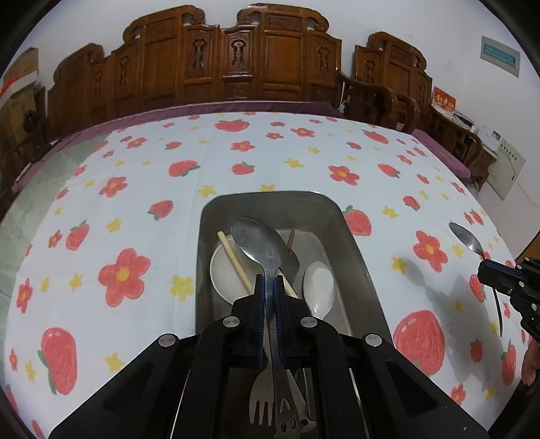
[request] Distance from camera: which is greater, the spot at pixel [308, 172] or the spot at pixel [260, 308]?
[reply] the spot at pixel [308, 172]
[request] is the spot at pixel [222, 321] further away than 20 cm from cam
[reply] nope
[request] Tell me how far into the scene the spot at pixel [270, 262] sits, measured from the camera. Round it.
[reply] 13 cm
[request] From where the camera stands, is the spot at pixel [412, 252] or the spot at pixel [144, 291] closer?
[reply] the spot at pixel [144, 291]
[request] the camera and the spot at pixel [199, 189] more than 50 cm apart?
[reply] nope
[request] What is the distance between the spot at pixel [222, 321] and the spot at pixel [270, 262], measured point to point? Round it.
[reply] 5 cm
